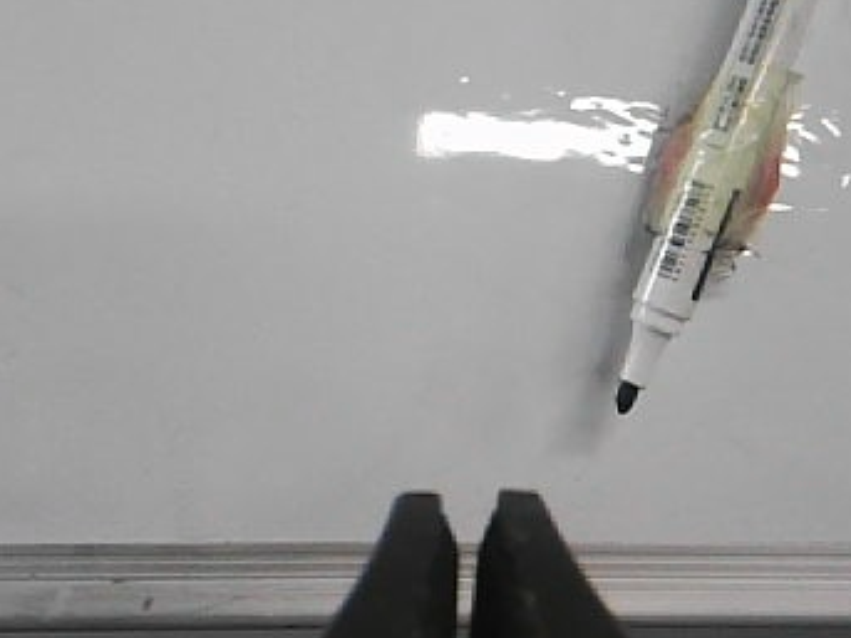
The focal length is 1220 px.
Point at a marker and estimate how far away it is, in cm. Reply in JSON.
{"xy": [733, 115], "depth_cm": 28.0}
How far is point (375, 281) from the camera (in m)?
0.30
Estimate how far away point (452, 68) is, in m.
0.30
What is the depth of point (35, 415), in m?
0.29
